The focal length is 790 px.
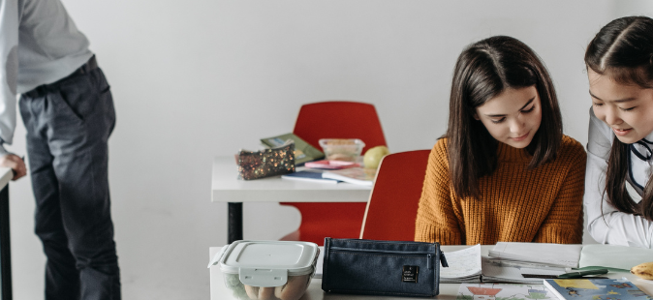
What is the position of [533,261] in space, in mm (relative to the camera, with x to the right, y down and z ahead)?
(401, 217, 1551)

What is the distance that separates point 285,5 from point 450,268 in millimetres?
2052

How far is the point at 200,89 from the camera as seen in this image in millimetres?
3360

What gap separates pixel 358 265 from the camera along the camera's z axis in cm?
138

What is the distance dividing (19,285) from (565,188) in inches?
98.8

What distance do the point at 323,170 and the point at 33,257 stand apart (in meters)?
1.58

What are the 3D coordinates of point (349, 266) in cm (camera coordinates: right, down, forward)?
(4, 20, 138)

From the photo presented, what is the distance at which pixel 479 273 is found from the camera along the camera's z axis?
1.46m

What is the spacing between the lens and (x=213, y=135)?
3.40m

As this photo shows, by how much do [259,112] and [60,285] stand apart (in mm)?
1101

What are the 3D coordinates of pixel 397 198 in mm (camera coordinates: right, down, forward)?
(182, 125, 2030)

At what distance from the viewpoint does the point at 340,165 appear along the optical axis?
8.47 feet

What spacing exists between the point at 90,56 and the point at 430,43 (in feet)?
4.90

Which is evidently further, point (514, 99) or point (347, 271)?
point (514, 99)

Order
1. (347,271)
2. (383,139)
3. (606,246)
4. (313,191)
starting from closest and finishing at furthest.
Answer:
1. (347,271)
2. (606,246)
3. (313,191)
4. (383,139)

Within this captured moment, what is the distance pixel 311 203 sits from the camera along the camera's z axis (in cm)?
292

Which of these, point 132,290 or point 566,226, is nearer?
point 566,226

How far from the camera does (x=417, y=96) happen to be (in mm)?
3451

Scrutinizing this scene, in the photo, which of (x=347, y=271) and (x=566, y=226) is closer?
(x=347, y=271)

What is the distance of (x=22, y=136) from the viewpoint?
3.38 meters

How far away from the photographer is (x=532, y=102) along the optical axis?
175cm

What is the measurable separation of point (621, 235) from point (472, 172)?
0.38m

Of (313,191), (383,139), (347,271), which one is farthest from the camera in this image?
(383,139)
